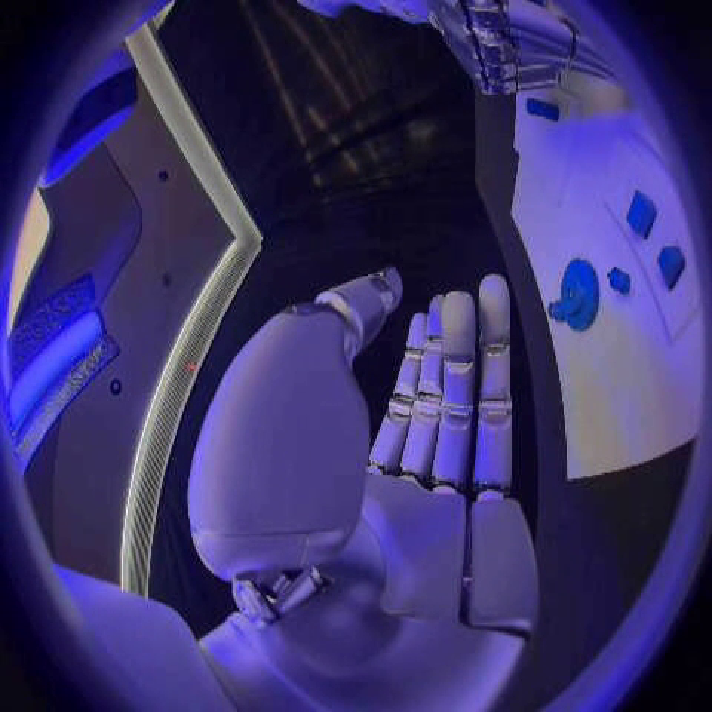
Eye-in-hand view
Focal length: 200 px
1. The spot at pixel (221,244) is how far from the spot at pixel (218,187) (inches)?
The distance is about 16.4 inches.
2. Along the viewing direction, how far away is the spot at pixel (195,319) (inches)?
The camera is 46.7 inches from the spot at pixel (195,319).
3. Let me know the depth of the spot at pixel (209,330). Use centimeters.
Roughly 126.9 centimeters from the viewpoint.
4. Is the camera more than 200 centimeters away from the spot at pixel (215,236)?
no
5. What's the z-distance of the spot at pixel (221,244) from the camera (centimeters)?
Approximately 131.5 centimeters.
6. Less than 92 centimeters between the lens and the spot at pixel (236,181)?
no
